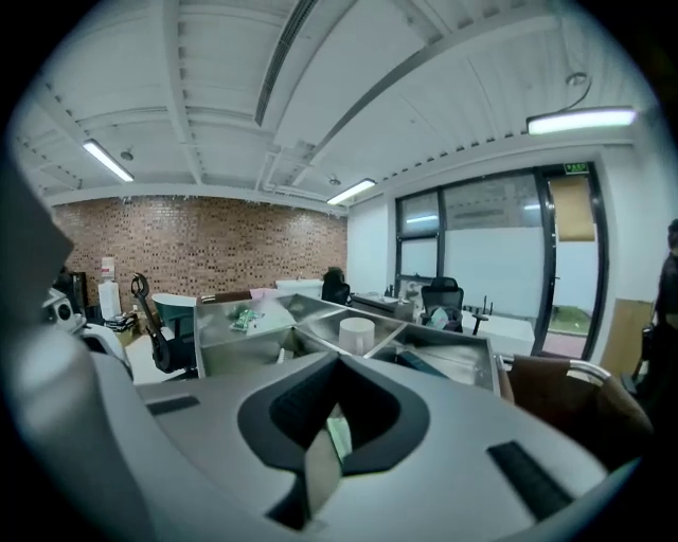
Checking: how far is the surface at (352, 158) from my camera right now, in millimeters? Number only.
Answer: 2301
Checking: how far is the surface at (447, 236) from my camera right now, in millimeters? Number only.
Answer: 2361
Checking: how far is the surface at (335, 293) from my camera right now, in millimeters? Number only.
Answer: 2058
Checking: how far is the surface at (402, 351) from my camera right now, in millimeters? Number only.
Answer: 370
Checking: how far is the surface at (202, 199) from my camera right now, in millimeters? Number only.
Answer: 2490
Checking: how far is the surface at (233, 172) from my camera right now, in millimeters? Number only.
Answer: 2461
